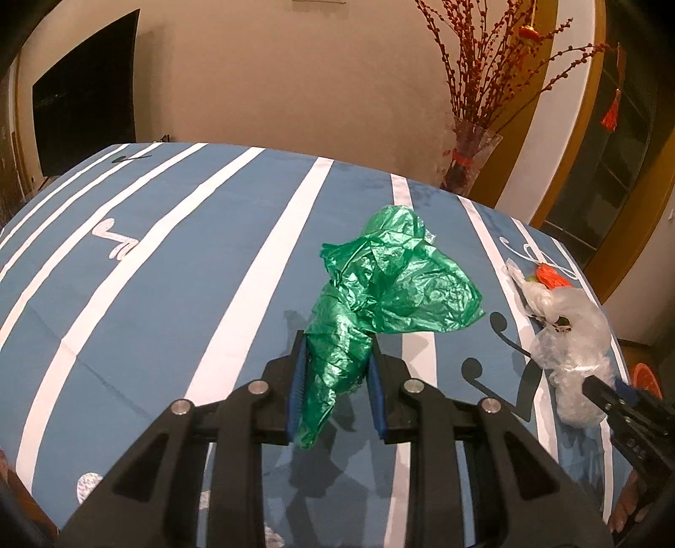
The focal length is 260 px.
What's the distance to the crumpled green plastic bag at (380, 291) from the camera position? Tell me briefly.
Around 4.6 in.
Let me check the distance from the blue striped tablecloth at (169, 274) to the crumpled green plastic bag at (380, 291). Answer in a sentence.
I'd say 7.0 in.
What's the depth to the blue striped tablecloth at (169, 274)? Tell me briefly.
Estimated at 7.5 in.
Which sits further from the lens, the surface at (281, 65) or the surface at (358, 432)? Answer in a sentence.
The surface at (281, 65) is the farther one.
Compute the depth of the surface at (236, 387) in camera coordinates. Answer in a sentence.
I'd estimate 5.5 in.
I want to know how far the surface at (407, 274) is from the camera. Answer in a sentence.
That's 4.5 in.
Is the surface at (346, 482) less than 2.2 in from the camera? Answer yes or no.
No
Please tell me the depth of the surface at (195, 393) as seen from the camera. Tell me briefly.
Close to 5.1 in.
